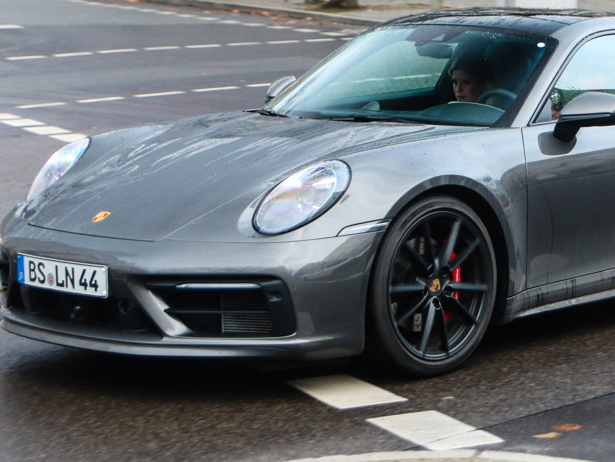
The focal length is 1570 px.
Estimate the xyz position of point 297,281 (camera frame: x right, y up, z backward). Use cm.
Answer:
(-3, -17, -548)

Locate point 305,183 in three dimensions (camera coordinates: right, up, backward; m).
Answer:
(-0.01, 0.17, -5.70)

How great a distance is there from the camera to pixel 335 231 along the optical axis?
557cm

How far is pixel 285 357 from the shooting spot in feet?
18.2

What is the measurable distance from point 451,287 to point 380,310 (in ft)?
1.29

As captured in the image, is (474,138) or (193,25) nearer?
(474,138)

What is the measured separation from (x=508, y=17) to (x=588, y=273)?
48.7 inches

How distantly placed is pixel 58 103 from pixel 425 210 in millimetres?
9577

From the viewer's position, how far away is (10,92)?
52.0 ft

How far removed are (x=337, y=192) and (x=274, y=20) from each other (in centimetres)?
2064

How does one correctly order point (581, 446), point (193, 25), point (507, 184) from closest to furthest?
point (581, 446)
point (507, 184)
point (193, 25)

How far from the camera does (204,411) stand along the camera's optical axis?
5620 mm

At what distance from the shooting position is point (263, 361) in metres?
5.67

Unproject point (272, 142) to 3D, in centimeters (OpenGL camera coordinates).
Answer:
(-13, 34, -614)

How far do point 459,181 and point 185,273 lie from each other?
1.10 meters

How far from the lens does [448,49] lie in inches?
264

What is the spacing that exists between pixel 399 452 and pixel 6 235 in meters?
1.92

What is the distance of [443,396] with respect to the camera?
18.7 ft

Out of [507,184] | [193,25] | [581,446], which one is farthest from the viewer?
[193,25]

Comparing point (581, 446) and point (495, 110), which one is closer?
point (581, 446)

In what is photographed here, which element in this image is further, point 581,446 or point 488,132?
point 488,132

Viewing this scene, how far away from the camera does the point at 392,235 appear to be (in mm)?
5680

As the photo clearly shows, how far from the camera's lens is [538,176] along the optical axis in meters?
6.16
